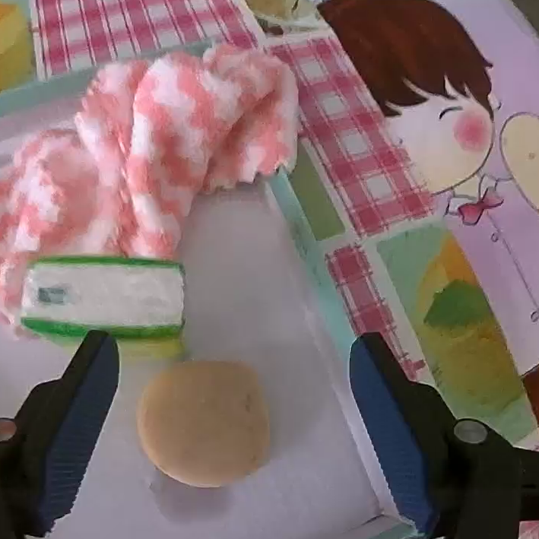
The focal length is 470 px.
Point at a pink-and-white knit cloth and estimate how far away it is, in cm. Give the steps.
Location: (164, 131)
Opposite edges: (79, 109), (180, 238)
Span in the image = sqrt((180 - 79)^2 + (238 - 109)^2) = 164 px
Real span ≈ 6.3 cm
Depth = focal length * real span / span in the image = 470 * 6.3 / 164 = 18.1 cm
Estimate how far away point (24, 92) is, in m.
0.200
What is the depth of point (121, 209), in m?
0.176
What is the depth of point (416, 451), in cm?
6.9
